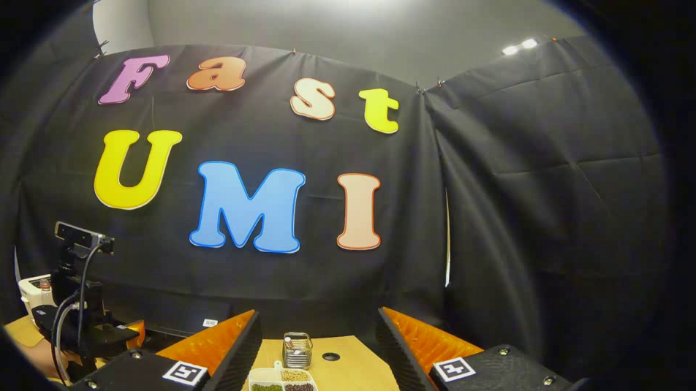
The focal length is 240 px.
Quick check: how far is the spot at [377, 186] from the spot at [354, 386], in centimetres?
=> 72.2 centimetres
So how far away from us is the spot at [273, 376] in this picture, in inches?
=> 14.7 inches
